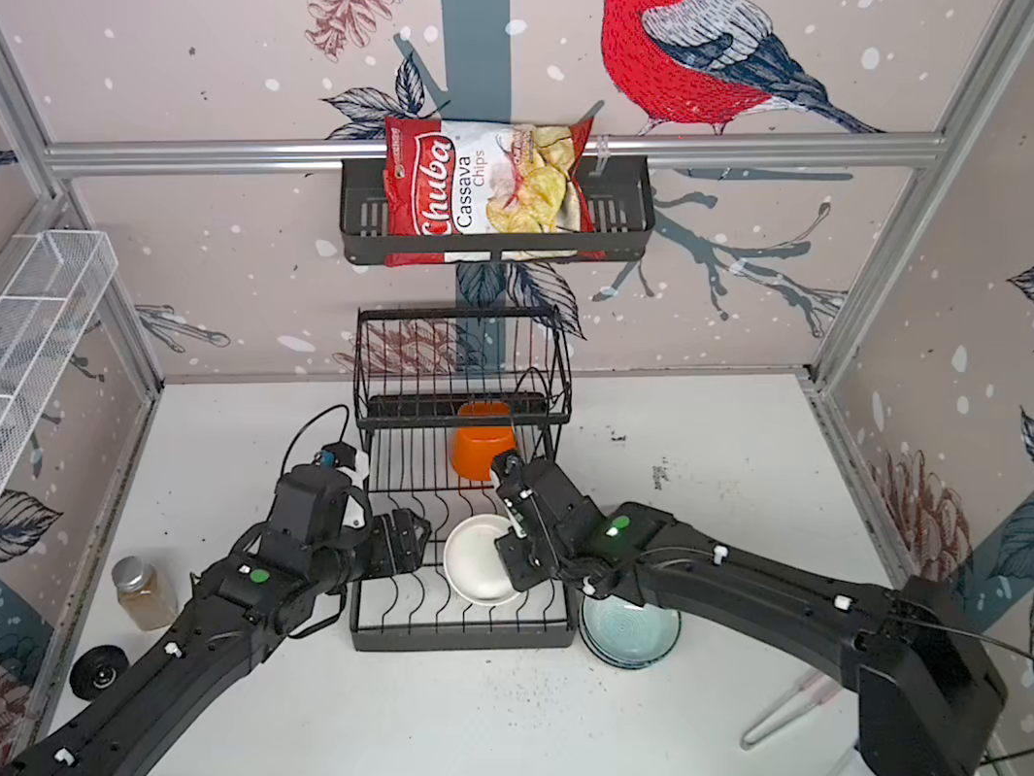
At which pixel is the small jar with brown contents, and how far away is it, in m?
(145, 594), 0.878 m
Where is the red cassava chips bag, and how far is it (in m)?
(457, 192), 0.885 m
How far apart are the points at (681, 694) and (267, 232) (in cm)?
87.2
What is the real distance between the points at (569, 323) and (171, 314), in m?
0.670
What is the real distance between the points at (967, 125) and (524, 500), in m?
0.779
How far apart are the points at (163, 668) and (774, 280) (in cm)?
105.0
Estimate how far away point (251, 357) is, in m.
1.250
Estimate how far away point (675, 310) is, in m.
1.197
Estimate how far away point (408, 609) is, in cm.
93.5
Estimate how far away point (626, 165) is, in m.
0.932
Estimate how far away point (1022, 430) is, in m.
0.830
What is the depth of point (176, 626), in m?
0.536
